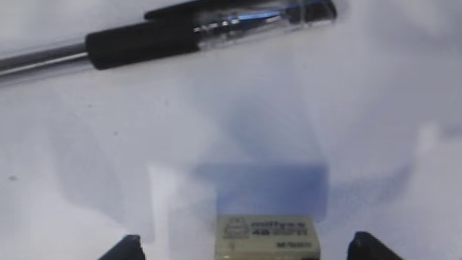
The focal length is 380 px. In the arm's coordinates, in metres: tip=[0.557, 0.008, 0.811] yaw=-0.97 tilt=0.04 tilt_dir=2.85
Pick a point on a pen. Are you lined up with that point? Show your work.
Pen: pixel (217, 21)
Where the gripper would land: (243, 244)
Error right in the image ~ -0.007 m
Error up in the image ~ 0.066 m
Image right, in the arm's axes = (cos(yaw), sin(yaw)) = (cos(-0.97), sin(-0.97)) = (0.565, -0.825)
Image up, in the arm's axes = (-sin(yaw), cos(yaw)) = (0.825, 0.565)
Move = error right * image right + error up * image up = -0.007 * (0.565, -0.825) + 0.066 * (0.825, 0.565) = (0.050, 0.043) m
New position = tip + move = (0.557, 0.008) + (0.050, 0.043) = (0.607, 0.051) m
Distance to move = sqrt(0.050**2 + 0.043**2) = 0.066 m
Lined up (within 0.02 m)? 0.066 >= 0.02, so no
